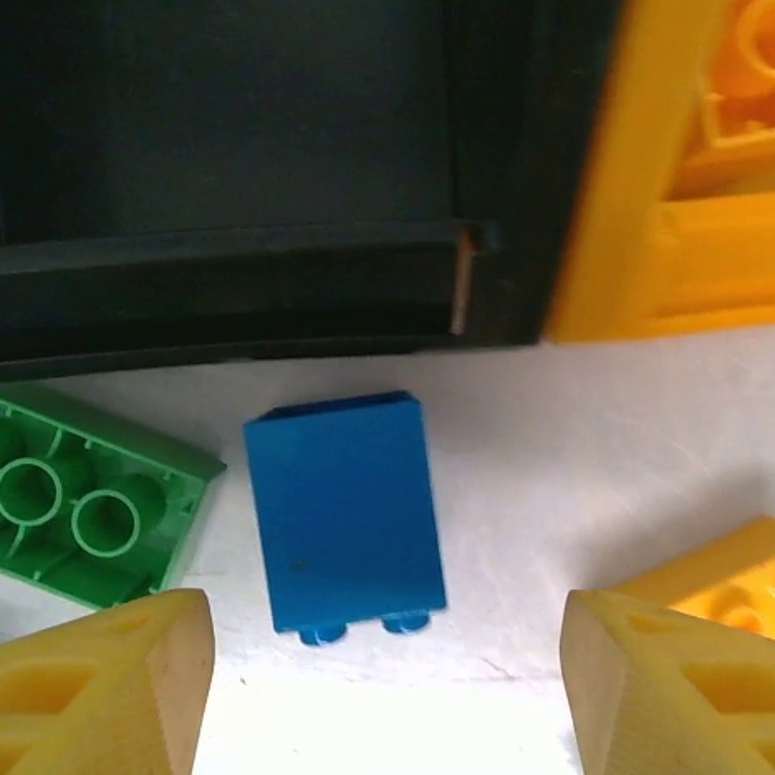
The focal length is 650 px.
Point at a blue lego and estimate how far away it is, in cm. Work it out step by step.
Pixel: (338, 467)
Endpoints: (260, 531), (433, 508)
Size in the image = √((433 - 260)² + (531 - 508)²) = 175 px
Physical size ≈ 3.1 cm
Distance from the camera = focal length × physical size / size in the image = 650 × 3.1 / 175 = 11.5 cm
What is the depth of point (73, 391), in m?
0.144
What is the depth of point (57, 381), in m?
0.144
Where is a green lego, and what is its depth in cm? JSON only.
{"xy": [52, 492], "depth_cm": 13.0}
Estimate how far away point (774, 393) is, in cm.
14.7
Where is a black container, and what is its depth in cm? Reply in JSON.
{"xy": [125, 174], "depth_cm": 14.0}
